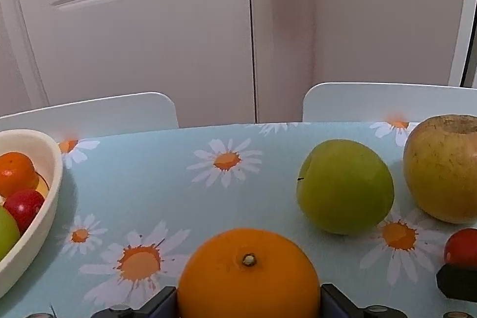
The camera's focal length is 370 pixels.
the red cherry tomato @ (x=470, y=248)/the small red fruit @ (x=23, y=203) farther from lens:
The small red fruit
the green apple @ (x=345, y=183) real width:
54 millimetres
